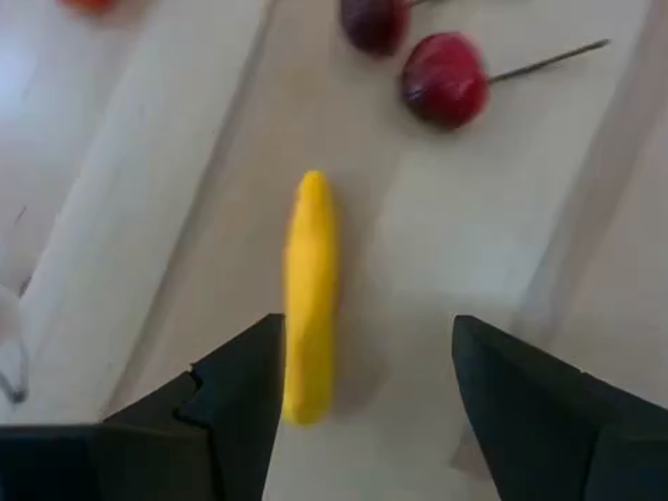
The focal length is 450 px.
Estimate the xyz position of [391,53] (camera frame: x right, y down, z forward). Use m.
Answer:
(0.016, -0.055, 0.126)

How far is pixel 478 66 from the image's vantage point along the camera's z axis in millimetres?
110

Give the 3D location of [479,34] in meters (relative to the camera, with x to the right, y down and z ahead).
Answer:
(0.041, -0.061, 0.127)

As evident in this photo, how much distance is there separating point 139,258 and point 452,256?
0.09 metres

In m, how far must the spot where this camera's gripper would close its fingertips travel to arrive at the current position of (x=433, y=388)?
0.03

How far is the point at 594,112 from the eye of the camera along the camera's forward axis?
4.83 inches

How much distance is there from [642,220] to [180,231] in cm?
12.7

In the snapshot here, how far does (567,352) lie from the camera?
0.12 m

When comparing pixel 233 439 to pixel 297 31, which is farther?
pixel 297 31

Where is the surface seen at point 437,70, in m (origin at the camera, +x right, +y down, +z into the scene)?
(0.025, -0.044, 0.110)

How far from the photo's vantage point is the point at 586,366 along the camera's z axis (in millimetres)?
119

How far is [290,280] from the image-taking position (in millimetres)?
122

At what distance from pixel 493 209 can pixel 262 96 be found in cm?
7.3

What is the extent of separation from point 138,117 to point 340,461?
0.379ft

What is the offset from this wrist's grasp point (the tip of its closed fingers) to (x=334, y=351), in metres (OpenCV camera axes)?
(-0.009, 0.008, 0.015)

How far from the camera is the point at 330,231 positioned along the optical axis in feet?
0.40

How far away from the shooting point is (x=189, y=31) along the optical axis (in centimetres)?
13.4

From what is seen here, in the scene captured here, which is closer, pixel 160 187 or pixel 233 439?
pixel 233 439

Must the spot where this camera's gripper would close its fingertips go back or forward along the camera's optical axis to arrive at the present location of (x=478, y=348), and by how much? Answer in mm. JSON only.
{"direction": "back", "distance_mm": 20}

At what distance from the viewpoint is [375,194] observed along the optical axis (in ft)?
0.41

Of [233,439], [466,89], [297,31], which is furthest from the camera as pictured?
[297,31]

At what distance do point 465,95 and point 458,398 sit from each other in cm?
7.9

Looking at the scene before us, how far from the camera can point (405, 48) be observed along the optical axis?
12.8 cm

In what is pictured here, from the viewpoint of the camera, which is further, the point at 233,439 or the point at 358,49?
the point at 358,49

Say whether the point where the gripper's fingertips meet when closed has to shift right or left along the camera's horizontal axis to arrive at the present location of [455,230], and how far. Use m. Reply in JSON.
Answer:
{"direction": "right", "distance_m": 0.024}

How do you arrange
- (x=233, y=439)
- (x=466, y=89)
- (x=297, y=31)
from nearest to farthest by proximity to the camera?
1. (x=233, y=439)
2. (x=466, y=89)
3. (x=297, y=31)

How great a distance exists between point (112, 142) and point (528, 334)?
13.2cm
